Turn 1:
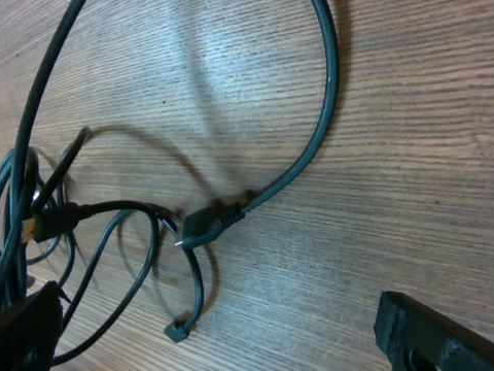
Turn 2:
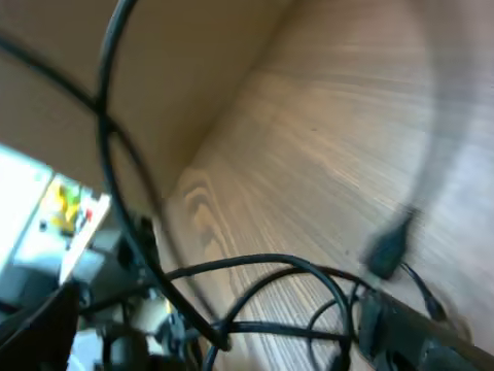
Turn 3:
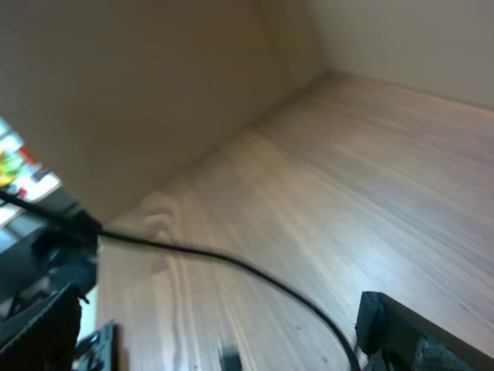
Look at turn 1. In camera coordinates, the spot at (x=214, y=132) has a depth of 19.4 cm.
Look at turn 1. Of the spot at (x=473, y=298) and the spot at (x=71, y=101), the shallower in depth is the spot at (x=473, y=298).
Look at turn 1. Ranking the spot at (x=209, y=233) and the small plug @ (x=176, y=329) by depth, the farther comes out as the small plug @ (x=176, y=329).
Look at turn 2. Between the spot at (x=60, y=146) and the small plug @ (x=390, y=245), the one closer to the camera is the small plug @ (x=390, y=245).
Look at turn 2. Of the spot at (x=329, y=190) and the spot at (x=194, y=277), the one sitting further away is the spot at (x=194, y=277).
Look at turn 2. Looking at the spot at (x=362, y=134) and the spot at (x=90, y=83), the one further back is the spot at (x=90, y=83).
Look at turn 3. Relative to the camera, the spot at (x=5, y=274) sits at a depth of 232.1 cm.
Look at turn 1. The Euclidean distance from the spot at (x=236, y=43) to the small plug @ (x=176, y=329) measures 20.7 cm.
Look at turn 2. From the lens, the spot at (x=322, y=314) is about 39.7 cm away.
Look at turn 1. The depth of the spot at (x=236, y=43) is 17.2 cm.
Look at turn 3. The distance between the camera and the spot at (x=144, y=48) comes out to 76.2 cm.
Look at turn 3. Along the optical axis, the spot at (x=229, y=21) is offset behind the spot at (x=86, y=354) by 26.6 cm.
